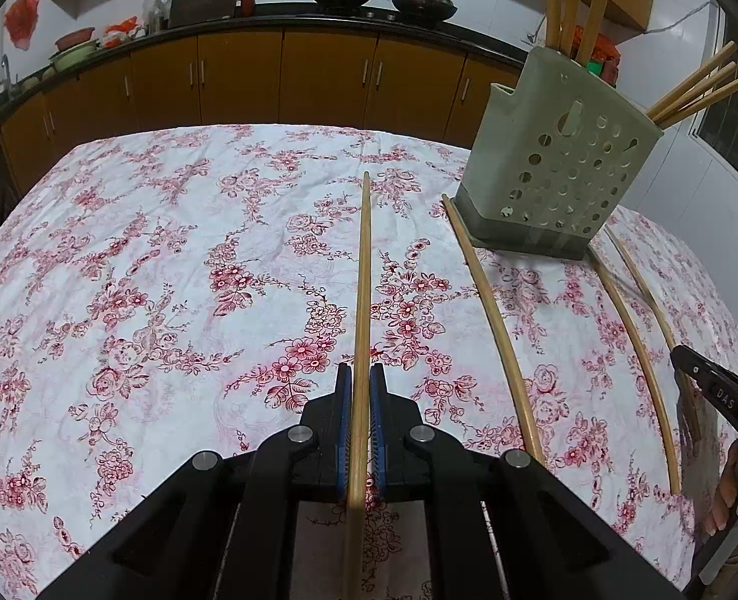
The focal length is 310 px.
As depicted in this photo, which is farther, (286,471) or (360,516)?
(360,516)

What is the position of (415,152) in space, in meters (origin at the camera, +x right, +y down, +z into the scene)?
(0.049, -0.153, 0.294)

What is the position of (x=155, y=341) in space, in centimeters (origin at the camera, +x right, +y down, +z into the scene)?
(-10.3, 2.0, 12.4)

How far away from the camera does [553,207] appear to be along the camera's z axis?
189 mm

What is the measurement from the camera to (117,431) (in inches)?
3.62

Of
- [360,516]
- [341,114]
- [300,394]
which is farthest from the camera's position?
[341,114]

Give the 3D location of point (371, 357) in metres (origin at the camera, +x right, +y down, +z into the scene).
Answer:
(0.001, 0.027, 0.142)

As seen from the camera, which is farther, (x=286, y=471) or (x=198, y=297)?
(x=198, y=297)

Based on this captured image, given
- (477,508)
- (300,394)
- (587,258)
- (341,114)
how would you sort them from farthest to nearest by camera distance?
1. (341,114)
2. (587,258)
3. (300,394)
4. (477,508)

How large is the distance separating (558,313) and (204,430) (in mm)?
215

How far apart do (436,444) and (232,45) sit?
1459 mm

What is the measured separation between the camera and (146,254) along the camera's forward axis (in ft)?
0.507

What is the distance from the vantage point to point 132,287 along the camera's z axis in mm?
138

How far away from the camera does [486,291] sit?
17.9 cm

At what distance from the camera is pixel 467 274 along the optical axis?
0.189m

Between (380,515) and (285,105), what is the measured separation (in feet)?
4.703

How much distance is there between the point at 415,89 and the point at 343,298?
1324mm

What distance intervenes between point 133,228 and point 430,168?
26.1 centimetres

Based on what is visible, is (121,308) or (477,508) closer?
(477,508)

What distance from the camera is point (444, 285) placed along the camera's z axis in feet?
0.587

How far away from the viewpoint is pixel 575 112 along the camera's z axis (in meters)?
0.125

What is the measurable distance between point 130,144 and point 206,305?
0.287 metres

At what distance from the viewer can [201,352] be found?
0.126 m
